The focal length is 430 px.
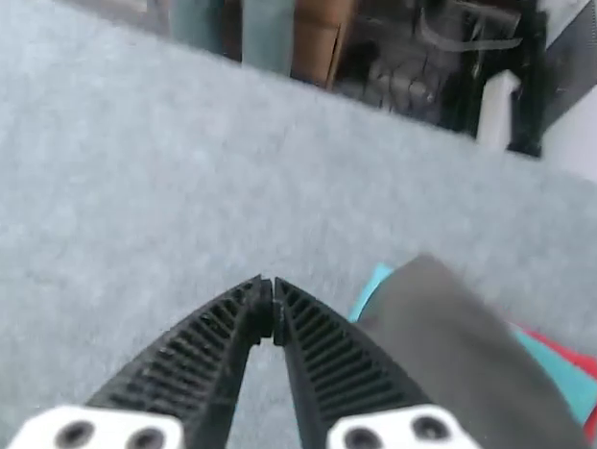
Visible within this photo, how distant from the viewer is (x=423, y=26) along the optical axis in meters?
1.43

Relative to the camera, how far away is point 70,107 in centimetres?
40.1

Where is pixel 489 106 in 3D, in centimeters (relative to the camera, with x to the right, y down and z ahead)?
(52.9, -32.6, 121.0)

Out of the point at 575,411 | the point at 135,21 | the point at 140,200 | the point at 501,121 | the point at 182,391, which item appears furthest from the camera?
the point at 135,21

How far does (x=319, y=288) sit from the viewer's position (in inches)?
14.07

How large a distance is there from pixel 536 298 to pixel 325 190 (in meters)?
0.20

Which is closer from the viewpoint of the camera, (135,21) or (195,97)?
(195,97)

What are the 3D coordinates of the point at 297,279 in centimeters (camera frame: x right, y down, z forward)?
(-0.1, 4.5, 35.9)

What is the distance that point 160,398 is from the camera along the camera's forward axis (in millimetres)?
84

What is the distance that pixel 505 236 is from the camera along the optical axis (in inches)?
15.24

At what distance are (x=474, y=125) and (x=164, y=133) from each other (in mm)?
1071

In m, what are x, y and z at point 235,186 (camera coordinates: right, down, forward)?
(-0.056, -0.034, 0.385)

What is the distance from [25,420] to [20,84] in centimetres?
29.5

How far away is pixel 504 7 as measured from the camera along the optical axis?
4.542ft

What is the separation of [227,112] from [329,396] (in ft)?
1.18

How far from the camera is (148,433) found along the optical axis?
7.4 centimetres

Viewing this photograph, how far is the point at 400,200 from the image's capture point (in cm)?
39.2

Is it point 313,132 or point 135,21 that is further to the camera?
point 135,21

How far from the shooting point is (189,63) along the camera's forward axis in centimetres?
42.8

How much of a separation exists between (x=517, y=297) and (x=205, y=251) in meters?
0.26

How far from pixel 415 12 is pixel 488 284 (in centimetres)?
132.9

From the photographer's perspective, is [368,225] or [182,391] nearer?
[182,391]

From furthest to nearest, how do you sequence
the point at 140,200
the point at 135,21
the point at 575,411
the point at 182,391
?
the point at 135,21 → the point at 140,200 → the point at 575,411 → the point at 182,391
